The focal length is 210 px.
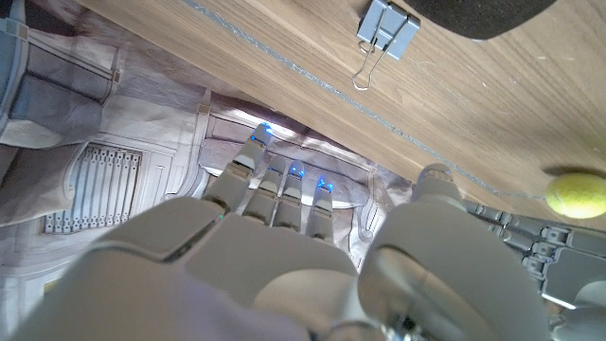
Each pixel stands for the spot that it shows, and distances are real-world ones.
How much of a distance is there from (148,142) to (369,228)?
693mm

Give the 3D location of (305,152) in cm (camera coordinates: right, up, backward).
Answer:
(-0.4, 7.3, -67.0)

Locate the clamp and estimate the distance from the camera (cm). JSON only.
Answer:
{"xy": [386, 26], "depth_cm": 20.5}

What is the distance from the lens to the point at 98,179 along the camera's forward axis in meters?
0.438

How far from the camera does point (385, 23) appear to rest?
0.203 metres

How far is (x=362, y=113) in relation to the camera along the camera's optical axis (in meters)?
0.421

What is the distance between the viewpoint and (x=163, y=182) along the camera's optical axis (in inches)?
20.06

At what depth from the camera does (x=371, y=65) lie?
283mm

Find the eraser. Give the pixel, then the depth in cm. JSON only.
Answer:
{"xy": [478, 13], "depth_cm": 14.3}

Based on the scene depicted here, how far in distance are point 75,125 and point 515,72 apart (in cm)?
73.3

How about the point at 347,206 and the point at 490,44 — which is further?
the point at 347,206

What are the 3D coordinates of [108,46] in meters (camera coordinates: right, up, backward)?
(-0.427, 0.260, -0.456)

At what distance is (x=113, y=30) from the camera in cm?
45.9

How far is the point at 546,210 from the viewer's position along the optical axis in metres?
0.534

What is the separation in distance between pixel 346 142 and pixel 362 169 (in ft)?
0.480

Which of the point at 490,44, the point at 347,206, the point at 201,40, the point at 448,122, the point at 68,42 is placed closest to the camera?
the point at 490,44

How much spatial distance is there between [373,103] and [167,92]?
45.5cm

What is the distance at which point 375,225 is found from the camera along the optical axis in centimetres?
75.7

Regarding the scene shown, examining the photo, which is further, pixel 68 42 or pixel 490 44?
pixel 68 42
